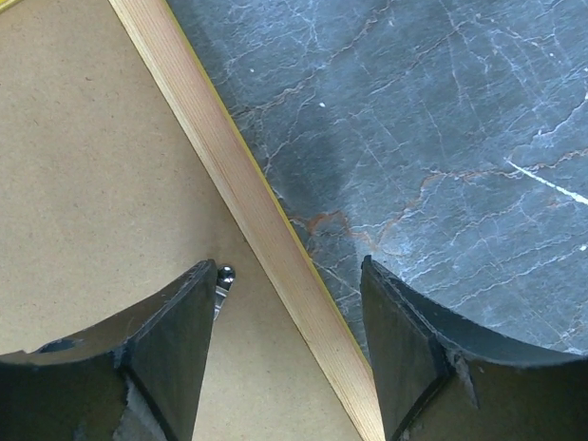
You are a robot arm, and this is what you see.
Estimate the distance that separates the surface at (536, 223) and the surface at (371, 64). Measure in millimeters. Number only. 92
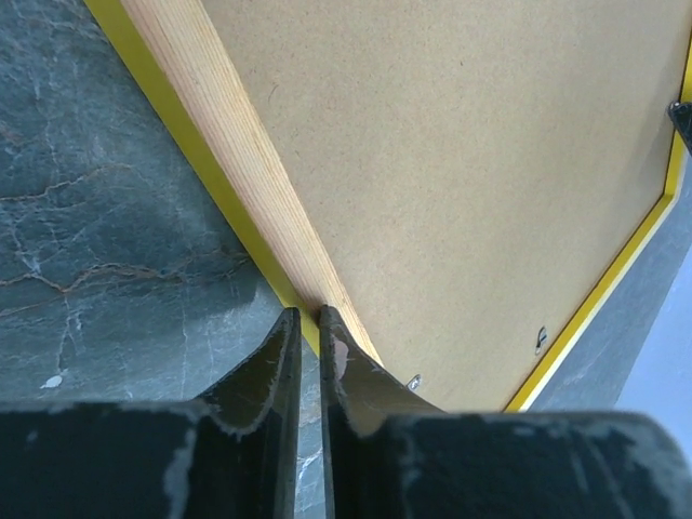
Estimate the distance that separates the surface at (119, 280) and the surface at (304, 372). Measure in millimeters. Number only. 85
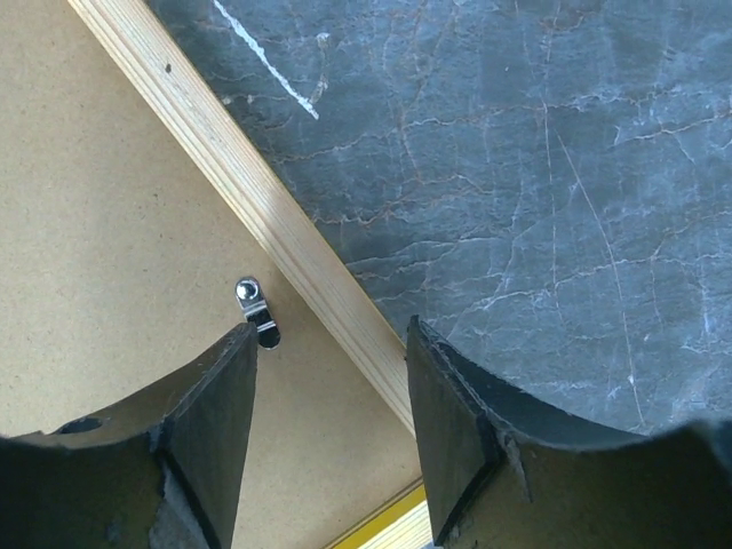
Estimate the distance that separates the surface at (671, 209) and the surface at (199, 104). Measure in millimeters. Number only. 162
